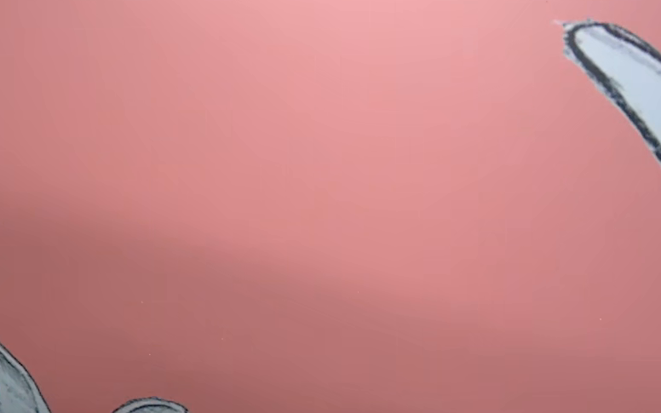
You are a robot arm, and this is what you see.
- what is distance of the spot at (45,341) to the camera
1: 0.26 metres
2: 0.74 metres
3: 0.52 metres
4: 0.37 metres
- 4
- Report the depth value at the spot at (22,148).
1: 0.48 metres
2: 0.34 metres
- 2
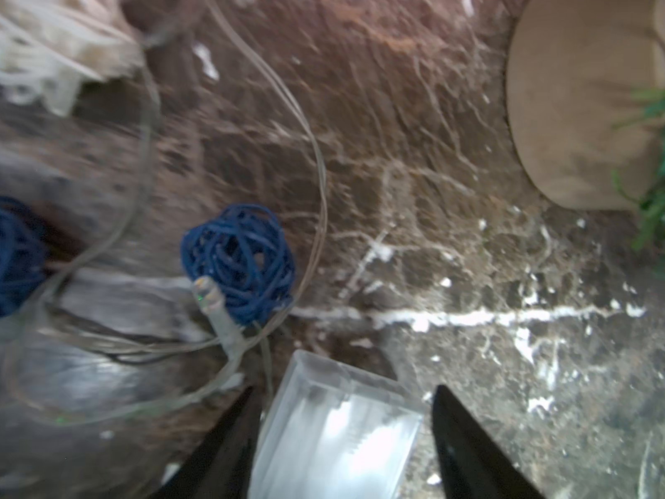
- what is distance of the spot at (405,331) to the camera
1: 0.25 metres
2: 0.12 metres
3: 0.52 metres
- 2
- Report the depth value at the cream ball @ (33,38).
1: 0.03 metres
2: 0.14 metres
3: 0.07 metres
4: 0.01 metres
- 3
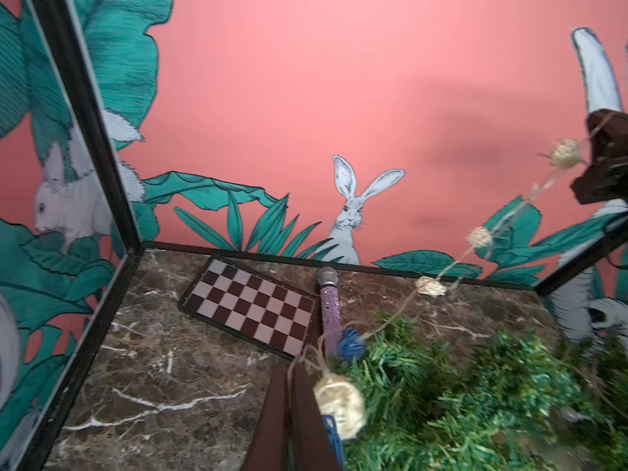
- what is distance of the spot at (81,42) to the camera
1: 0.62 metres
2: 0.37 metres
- 2
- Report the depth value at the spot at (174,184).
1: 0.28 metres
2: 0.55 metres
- 2
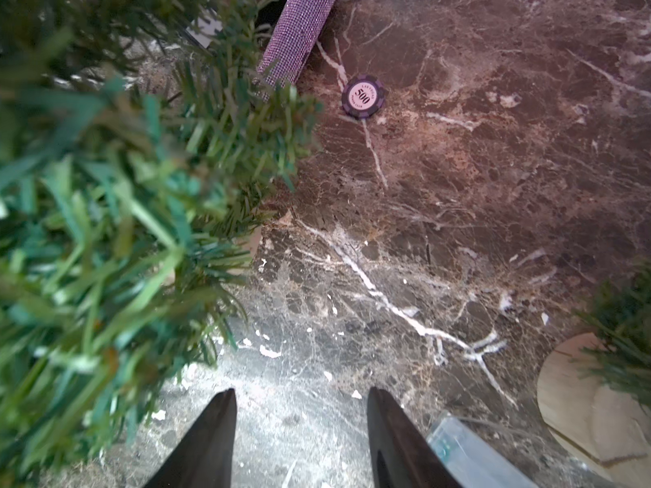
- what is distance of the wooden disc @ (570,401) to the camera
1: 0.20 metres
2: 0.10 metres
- 1
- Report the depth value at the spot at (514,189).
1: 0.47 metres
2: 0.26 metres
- 2
